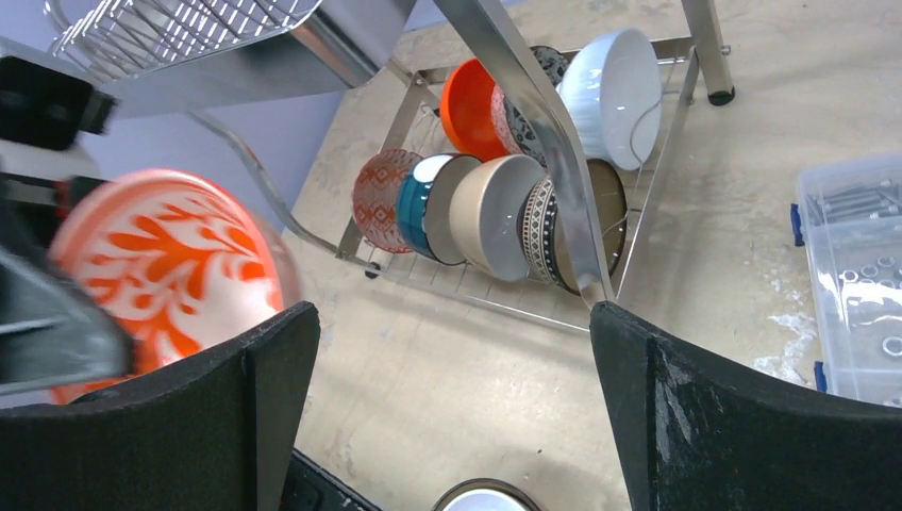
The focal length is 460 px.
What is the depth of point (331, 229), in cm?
74.4
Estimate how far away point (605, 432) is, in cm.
39.7
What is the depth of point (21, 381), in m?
0.17
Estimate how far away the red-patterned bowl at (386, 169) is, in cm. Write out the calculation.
True span ≈ 10.9 cm
Edge pixels: (377, 247), (390, 149)
Span in the image = √((390 - 377)² + (247 - 149)²) = 99 px
Distance from the camera = focal length × true span / span in the image = 460 × 10.9 / 99 = 50.6 cm
